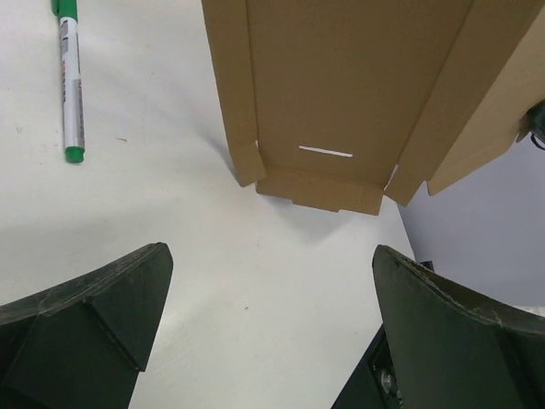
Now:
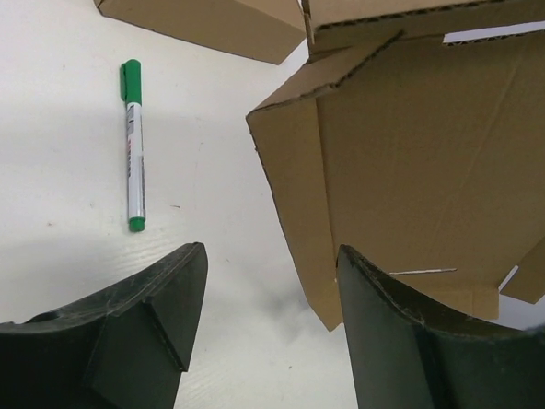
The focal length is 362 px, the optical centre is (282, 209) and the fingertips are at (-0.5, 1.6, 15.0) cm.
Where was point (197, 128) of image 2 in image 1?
[146, 56]
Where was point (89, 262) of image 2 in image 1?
[18, 192]
